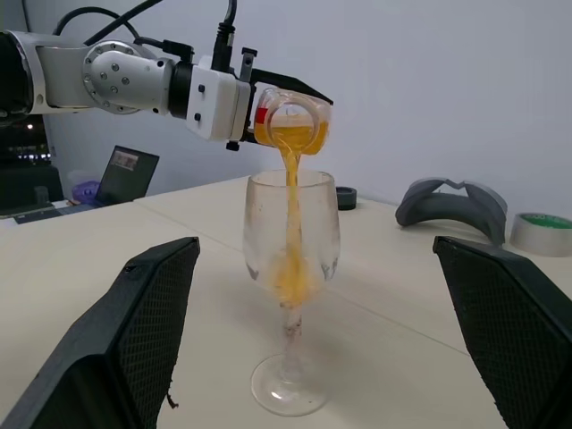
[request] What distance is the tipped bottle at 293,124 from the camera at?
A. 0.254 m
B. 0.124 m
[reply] A
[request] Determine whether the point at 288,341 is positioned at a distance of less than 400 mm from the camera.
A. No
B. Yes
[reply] B
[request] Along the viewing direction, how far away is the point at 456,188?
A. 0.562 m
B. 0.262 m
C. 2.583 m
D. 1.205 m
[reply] A
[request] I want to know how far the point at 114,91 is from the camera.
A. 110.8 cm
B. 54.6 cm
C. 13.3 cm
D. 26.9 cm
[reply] D
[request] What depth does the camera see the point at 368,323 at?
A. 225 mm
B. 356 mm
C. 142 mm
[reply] B
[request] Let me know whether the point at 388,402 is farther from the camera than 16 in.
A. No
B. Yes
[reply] A
